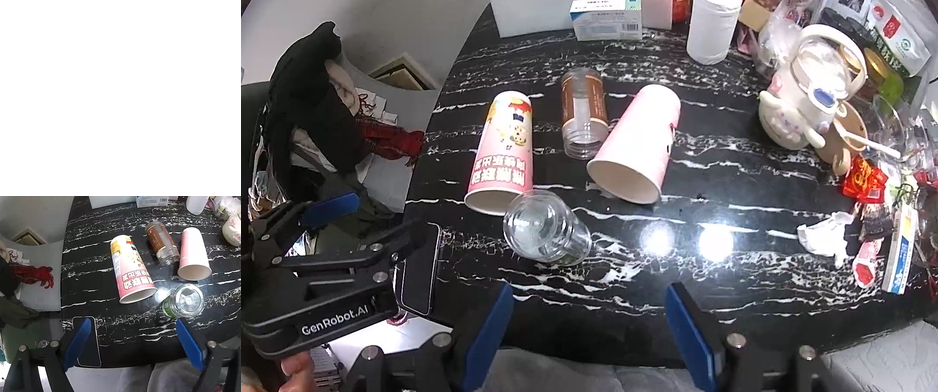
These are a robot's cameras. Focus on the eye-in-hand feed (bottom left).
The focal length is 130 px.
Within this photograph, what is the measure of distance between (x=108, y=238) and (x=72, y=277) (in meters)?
0.170

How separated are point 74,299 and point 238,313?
1.737 feet

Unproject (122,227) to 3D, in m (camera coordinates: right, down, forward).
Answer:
(0.002, -0.221, 0.381)

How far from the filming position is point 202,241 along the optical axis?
26.2 centimetres

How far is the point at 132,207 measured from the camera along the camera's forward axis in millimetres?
392

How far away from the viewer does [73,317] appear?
1.163ft

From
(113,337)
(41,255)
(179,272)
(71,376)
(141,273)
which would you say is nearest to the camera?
(141,273)

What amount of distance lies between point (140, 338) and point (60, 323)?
1.008 m

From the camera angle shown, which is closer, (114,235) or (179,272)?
(179,272)

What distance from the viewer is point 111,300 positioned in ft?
1.128

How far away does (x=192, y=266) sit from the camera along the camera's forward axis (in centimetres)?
24.8

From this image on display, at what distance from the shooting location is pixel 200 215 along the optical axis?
0.343 meters

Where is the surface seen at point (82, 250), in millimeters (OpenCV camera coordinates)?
(-129, -140, 389)

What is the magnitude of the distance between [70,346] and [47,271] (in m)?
0.821

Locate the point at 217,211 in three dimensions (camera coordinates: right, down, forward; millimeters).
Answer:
(377, -320, 297)

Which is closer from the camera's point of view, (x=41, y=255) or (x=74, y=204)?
(x=74, y=204)

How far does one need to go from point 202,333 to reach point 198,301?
17.0cm

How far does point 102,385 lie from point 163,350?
3.680ft

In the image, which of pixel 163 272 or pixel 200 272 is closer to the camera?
pixel 200 272

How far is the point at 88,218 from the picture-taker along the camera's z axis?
0.415 m

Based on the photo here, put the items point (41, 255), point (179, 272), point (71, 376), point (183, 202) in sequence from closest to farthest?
point (179, 272)
point (183, 202)
point (41, 255)
point (71, 376)

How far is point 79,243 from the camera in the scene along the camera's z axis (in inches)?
15.69

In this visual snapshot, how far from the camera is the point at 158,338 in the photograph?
305mm
